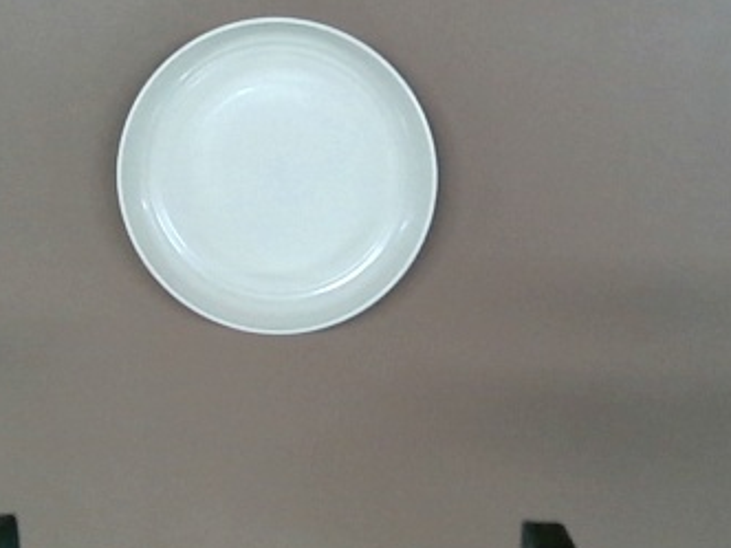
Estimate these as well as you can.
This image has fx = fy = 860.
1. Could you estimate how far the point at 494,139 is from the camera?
around 55.0 centimeters
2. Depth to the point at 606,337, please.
around 58.6 centimeters
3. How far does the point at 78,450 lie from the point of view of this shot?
around 58.9 centimeters
